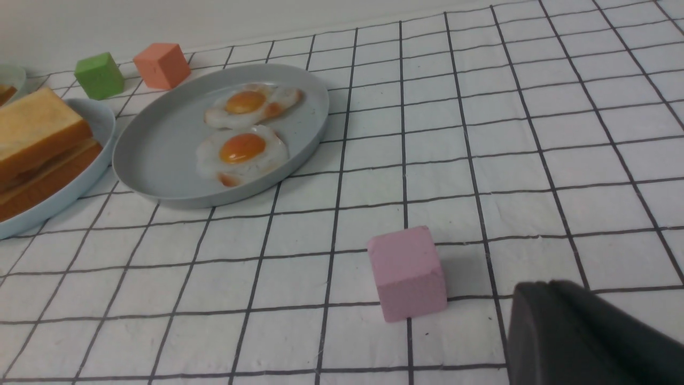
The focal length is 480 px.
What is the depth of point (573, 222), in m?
0.294
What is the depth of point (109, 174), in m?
0.424
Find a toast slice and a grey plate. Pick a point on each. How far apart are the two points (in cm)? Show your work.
Toast slice: pixel (53, 175), depth ≈ 41.2 cm
Grey plate: pixel (153, 162), depth ≈ 41.7 cm
Offset across the image ≈ 8.2 cm
Depth offset = 41.7 - 41.2 = 0.5 cm
Straight-line distance = sqrt(offset across the image^2 + depth offset^2) = sqrt(8.2^2 + 0.5^2) = 8.2 cm
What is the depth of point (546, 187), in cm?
31.8
